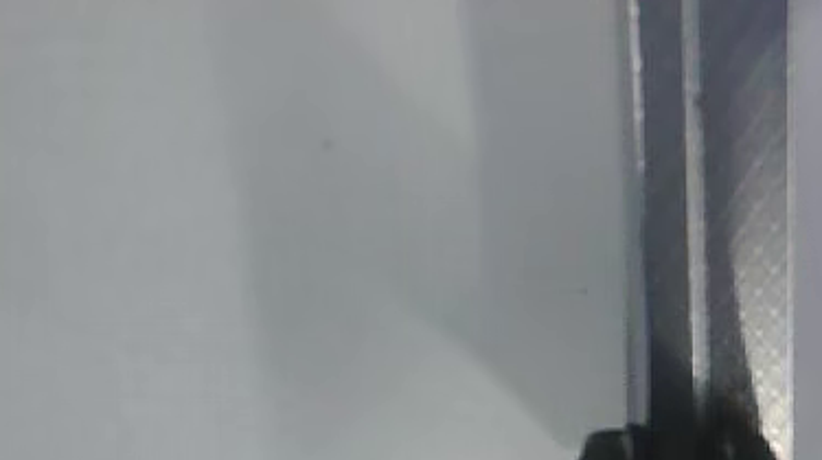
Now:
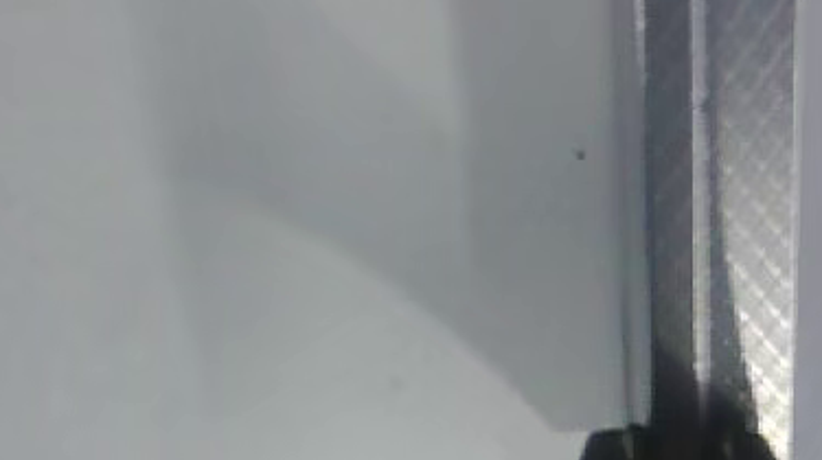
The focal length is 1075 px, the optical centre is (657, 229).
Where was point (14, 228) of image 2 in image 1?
[185, 346]
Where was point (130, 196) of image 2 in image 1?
[287, 315]
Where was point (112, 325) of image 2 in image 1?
[266, 433]
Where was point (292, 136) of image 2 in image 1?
[432, 260]
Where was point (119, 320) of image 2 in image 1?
[272, 429]
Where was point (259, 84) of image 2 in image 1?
[405, 213]
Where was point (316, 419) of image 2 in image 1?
out of view
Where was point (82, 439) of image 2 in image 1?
out of view
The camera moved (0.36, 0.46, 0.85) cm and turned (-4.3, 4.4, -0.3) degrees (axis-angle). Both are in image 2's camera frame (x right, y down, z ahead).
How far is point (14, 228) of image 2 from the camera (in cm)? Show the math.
In image 1: (185, 346)
Lens distortion: small
Without the rotation = (185, 346) rotated by (4.3, -4.4, 0.3) degrees = (85, 265)
Disparity in x = 85 - 14 = 71 px
Pixels from centre = 85 - 657 = -572 px
Depth = (focal length * move right - pixels from centre * move ahead) / disparity = (1075 * 0.36 - (-572) * 0.85) / 71 = (387 - (-486.2)) / 71 = 873.2 / 71 = 12.3 cm
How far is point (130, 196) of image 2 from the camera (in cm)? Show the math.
In image 1: (287, 315)
Lens distortion: small
Without the rotation = (287, 315) rotated by (4.3, -4.4, 0.3) degrees = (193, 233)
Disparity in x = 193 - 130 = 63 px
Pixels from centre = 193 - 657 = -464 px
Depth = (focal length * move right - pixels from centre * move ahead) / disparity = (1075 * 0.36 - (-464) * 0.85) / 63 = (387 - (-394.4)) / 63 = 781.4 / 63 = 12.4 cm
